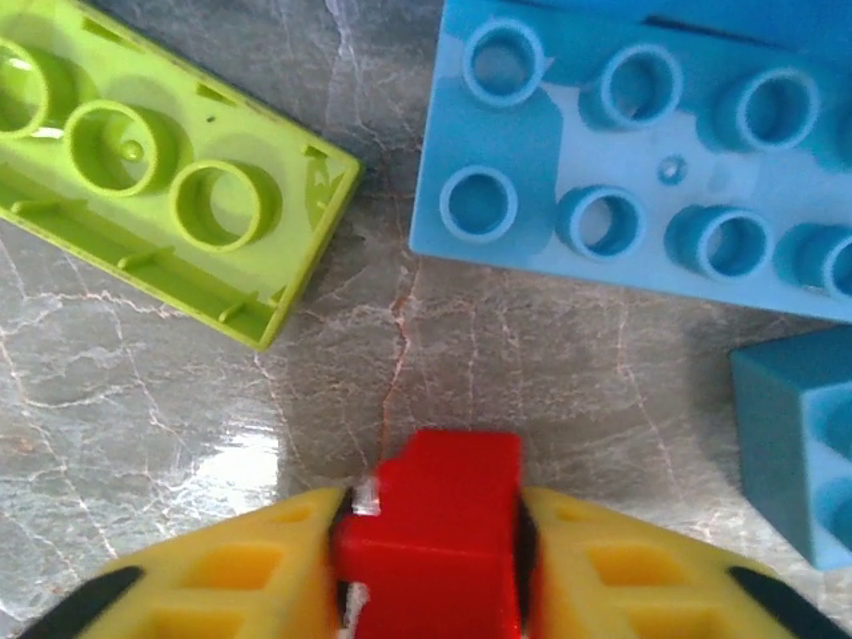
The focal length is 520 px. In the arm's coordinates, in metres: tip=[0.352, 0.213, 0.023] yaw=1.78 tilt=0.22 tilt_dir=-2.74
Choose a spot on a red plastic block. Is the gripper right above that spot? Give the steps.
Red plastic block: at (433, 558)
Going straight down, the gripper lands at: (433, 510)
Gap right in the picture ≈ 0.001 m
Gap up in the picture ≈ 0.012 m (as if seen from straight overhead; perspective puts the point's pixel below the landing spot)
Picture right, in the arm's axes = (cos(yaw), sin(yaw)) = (cos(1.78), sin(1.78)) = (-0.208, 0.978)
Picture up, in the arm's axes = (-sin(yaw), cos(yaw)) = (-0.978, -0.208)
Move = gap right * picture right + gap up * picture up = 0.001 * (-0.208, 0.978) + 0.012 * (-0.978, -0.208) = (-0.012, -0.002) m
Target = tip + move = (0.352, 0.213) + (-0.012, -0.002) = (0.340, 0.211) m
Distance to move = sqrt((-0.012)^2 + (-0.002)^2) = 0.012 m
Lined up (within 0.02 m)? 0.012 < 0.02, so yes
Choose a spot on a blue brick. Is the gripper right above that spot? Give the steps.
Blue brick: at (791, 382)
Going straight down, the gripper lands at: (433, 510)
Gap right in the picture ≈ 0.053 m
Gap up in the picture ≈ 0.029 m
Picture right, in the arm's axes = (cos(yaw), sin(yaw)) = (cos(1.78), sin(1.78)) = (-0.208, 0.978)
Picture up, in the arm's axes = (-sin(yaw), cos(yaw)) = (-0.978, -0.208)
Move = gap right * picture right + gap up * picture up = 0.053 * (-0.208, 0.978) + 0.029 * (-0.978, -0.208) = (-0.039, 0.046) m
Target = tip + move = (0.352, 0.213) + (-0.039, 0.046) = (0.313, 0.259) m
Distance to move = sqrt((-0.039)^2 + 0.046^2) = 0.060 m
Lined up (within 0.02 m)? 0.060 >= 0.02, so no
